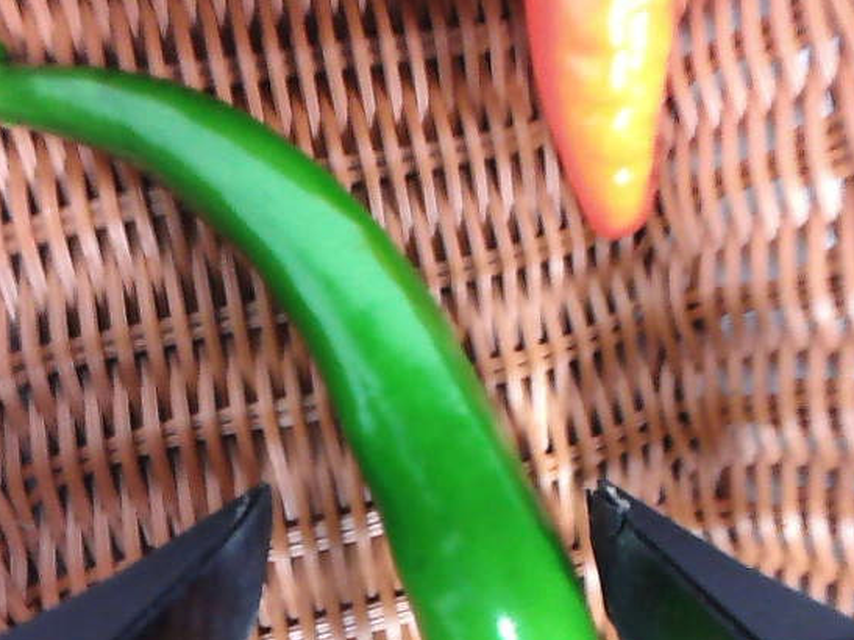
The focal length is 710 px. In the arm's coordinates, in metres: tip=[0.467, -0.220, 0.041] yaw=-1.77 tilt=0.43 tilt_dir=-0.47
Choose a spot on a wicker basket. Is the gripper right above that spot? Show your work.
Wicker basket: pixel (797, 380)
Going straight down, the gripper lands at: (432, 506)
Gap right in the picture ≈ 0.066 m
Gap up in the picture ≈ 0.023 m
Picture right, in the arm's axes = (cos(yaw), sin(yaw)) = (cos(-1.77), sin(-1.77)) = (-0.198, -0.980)
Picture up, in the arm's axes = (-sin(yaw), cos(yaw)) = (0.980, -0.198)
Move = gap right × picture right + gap up × picture up = 0.066 × (-0.198, -0.980) + 0.023 × (0.980, -0.198) = (0.009, -0.069) m
Goal = tip + move = (0.467, -0.220) + (0.009, -0.069) = (0.476, -0.289) m
Distance to move = √(0.009² + (-0.069)²) = 0.070 m
Lined up (within 0.02 m)? 0.070 ≥ 0.02, so no
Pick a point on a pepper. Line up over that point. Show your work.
Pepper: pixel (392, 394)
Going straight down, the gripper lands at: (432, 506)
Gap right in the picture ≈ -0.009 m
Gap up in the picture ≈ 0.021 m
Picture right, in the arm's axes = (cos(yaw), sin(yaw)) = (cos(-1.77), sin(-1.77)) = (-0.198, -0.980)
Picture up, in the arm's axes = (-sin(yaw), cos(yaw)) = (0.980, -0.198)
Move = gap right × picture right + gap up × picture up = -0.009 × (-0.198, -0.980) + 0.021 × (0.980, -0.198) = (0.022, 0.005) m
Goal = tip + move = (0.467, -0.220) + (0.022, 0.005) = (0.489, -0.215) m
Distance to move = √(0.022² + 0.005²) = 0.023 m
Lined up before moving (within 0.02 m)? 0.023 ≥ 0.02, so no
